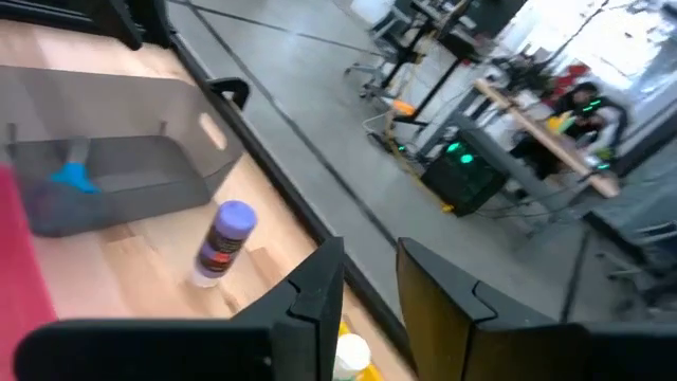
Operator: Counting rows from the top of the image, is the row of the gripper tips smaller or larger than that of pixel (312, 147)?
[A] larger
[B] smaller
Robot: A
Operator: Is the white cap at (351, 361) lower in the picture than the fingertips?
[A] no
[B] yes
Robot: B
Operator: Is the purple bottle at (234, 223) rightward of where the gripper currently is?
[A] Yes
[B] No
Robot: B
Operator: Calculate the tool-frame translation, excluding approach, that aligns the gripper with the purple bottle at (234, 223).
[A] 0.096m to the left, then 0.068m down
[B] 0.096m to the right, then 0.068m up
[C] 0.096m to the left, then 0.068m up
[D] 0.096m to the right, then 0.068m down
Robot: A
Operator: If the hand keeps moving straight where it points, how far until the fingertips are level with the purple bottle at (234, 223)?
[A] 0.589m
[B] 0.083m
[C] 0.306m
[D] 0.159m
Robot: D
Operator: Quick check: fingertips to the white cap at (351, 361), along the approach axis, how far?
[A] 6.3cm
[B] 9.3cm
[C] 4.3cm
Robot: B
